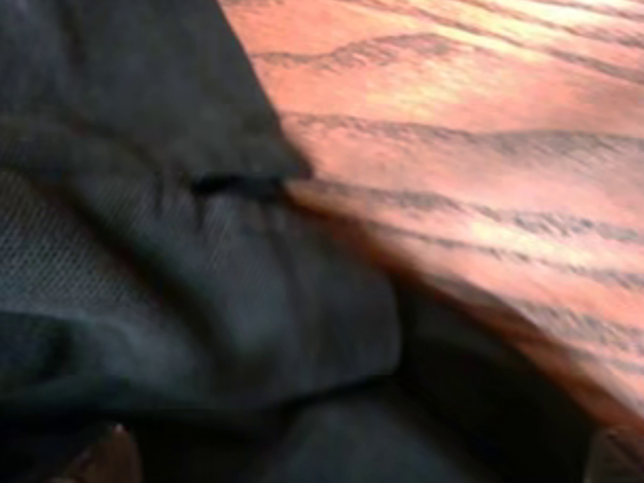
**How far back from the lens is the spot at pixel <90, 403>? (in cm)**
I'd say 18.0cm.

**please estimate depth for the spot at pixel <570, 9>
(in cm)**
It's 14.0cm away.

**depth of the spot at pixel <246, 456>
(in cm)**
About 16.7cm from the camera.

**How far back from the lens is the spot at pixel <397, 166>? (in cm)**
That's 15.9cm.

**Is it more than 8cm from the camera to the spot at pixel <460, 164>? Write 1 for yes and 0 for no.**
1

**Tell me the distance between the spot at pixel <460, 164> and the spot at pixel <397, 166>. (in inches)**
Roughly 0.6in.

